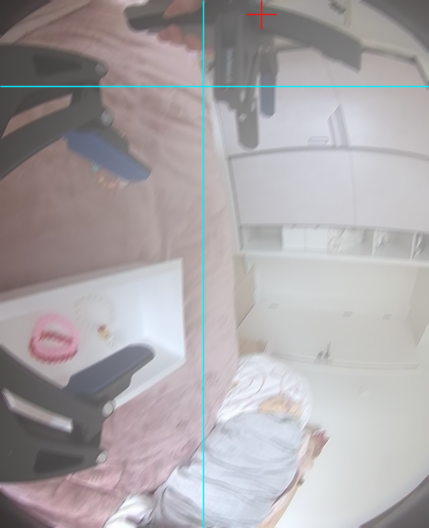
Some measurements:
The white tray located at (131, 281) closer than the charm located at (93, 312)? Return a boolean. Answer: true
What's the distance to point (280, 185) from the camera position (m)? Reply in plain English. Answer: Depth: 1.416 m.
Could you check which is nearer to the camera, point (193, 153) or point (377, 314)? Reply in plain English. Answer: Point (193, 153).
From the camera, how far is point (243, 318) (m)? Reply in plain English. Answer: Estimated at 2.309 m.
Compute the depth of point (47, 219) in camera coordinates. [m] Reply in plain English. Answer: The camera is 0.197 m from point (47, 219).
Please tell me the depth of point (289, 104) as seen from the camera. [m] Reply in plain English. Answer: Depth: 1.060 m.
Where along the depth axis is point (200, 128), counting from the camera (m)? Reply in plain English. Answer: Roughly 0.410 m.
